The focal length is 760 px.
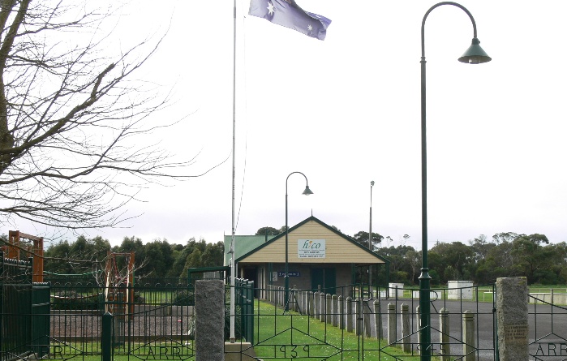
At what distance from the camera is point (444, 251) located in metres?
69.1

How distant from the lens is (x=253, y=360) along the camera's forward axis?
13.3 meters

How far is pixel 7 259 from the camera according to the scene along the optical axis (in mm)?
13755

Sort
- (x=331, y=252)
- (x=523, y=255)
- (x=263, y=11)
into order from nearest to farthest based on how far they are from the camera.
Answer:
(x=263, y=11), (x=331, y=252), (x=523, y=255)

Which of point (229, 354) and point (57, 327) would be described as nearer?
point (229, 354)

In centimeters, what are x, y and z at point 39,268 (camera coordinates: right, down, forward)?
(-568, 204, 1769)

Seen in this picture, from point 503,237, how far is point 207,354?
66.9m

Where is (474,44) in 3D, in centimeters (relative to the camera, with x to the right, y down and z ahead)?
(334, -238, 1323)

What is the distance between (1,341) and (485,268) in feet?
173

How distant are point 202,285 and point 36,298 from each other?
676 cm

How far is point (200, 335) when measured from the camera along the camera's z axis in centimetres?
1005

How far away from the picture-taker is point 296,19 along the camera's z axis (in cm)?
1602

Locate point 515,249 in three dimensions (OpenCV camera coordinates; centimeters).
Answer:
(1940, 577, 6314)

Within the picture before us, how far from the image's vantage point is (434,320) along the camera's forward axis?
25027 mm

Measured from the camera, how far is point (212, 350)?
1004 cm

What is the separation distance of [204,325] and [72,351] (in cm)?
837

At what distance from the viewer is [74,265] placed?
9.66 meters

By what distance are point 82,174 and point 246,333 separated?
876 centimetres

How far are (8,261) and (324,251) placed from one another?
37984 millimetres

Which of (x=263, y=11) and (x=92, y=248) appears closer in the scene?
(x=92, y=248)

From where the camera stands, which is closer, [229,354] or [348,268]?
[229,354]

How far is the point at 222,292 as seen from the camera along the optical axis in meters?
10.3

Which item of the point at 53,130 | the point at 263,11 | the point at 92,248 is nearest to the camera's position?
the point at 53,130
